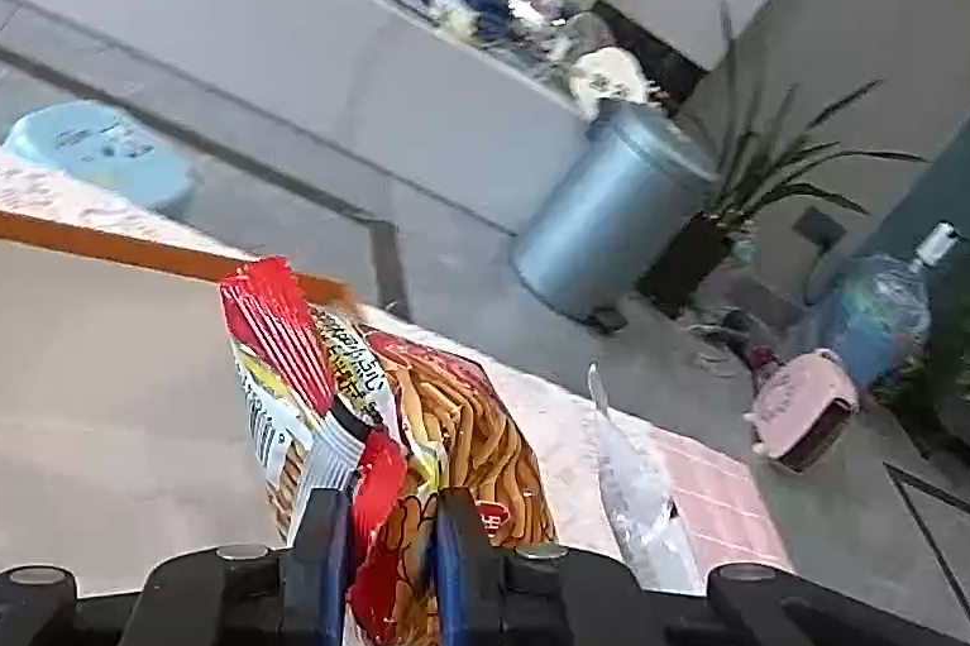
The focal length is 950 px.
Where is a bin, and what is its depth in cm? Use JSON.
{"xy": [639, 177], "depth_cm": 169.7}
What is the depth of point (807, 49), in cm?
205.9
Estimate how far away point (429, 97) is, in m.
1.777
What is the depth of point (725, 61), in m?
2.061
